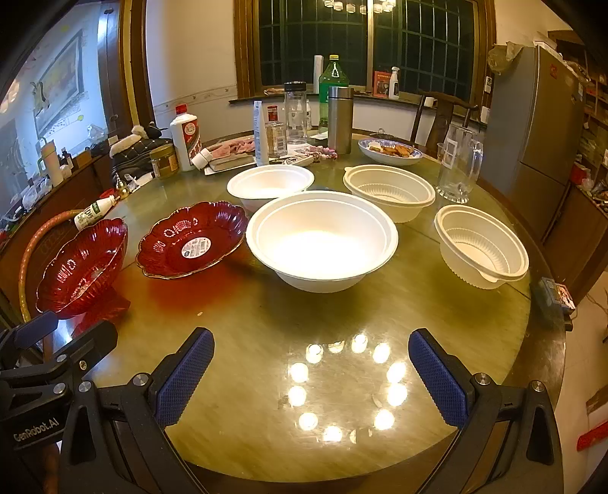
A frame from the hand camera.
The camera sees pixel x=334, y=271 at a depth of 25.1 centimeters.
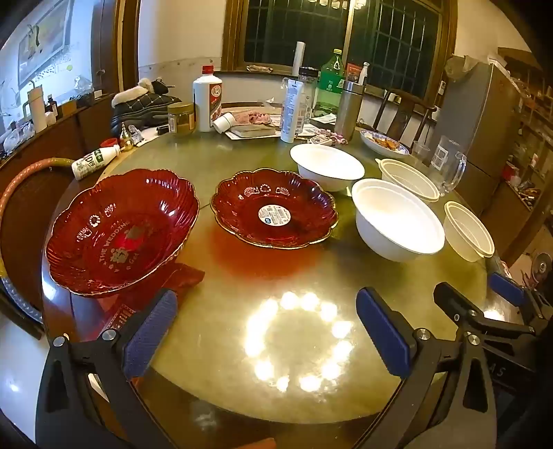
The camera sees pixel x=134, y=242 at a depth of 22.8 centimeters.
